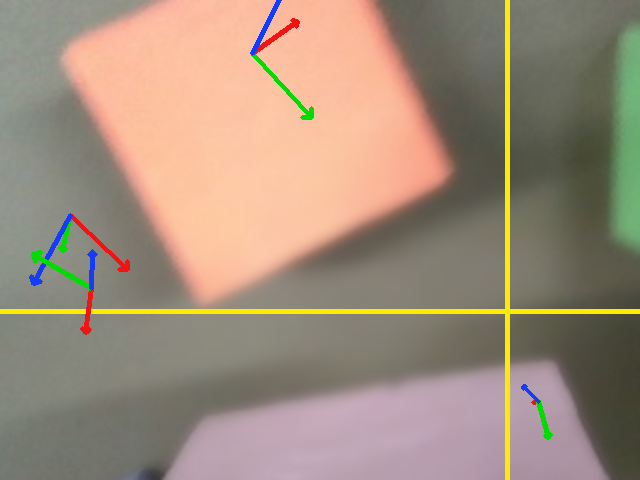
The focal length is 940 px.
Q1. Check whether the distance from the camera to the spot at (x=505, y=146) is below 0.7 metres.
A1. yes

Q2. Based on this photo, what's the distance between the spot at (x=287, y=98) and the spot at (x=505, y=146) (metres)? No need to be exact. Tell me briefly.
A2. Somewhere around 0.09 metres.

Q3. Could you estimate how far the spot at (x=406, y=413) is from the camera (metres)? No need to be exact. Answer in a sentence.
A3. It's about 0.14 metres away.

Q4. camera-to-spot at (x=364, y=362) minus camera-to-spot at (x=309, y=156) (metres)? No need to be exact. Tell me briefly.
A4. 0.07 metres farther.

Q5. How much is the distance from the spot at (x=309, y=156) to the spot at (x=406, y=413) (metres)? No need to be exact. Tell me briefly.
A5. Close to 0.09 metres.

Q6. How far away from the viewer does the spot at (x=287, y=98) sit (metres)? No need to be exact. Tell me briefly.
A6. About 0.21 metres from the camera.

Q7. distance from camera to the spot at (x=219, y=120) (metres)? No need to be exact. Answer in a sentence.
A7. It's roughly 0.21 metres from the lens.

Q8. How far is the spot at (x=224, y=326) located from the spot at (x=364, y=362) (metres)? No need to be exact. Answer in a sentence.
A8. It's about 0.04 metres.

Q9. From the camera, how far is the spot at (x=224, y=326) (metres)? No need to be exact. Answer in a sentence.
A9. The camera is 0.28 metres from the spot at (x=224, y=326).

